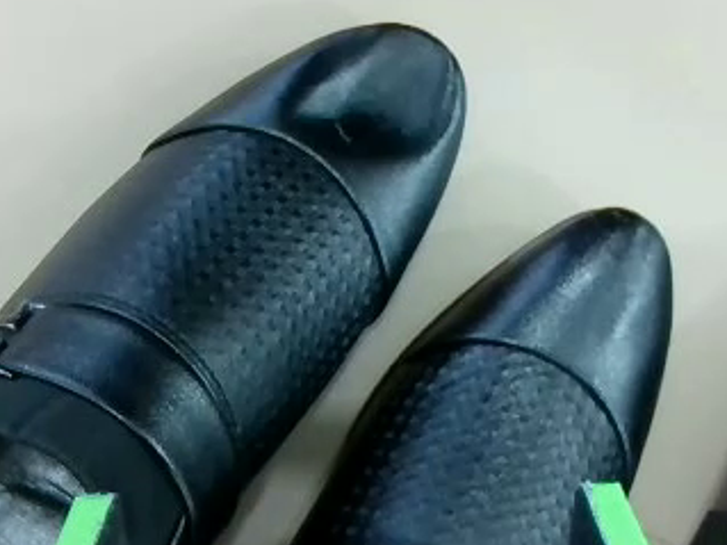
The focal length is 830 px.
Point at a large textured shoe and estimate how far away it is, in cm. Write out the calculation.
Location: (192, 313)
Endpoints: (10, 300), (251, 473)
Span in the image = sqrt((251 - 10)**2 + (473 - 300)**2) = 297 px
Actual span ~ 7.4 cm
Depth = focal length * actual span / span in the image = 830 * 7.4 / 297 = 20.7 cm
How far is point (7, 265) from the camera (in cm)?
25.1
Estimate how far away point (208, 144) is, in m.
0.225
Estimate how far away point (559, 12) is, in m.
0.296
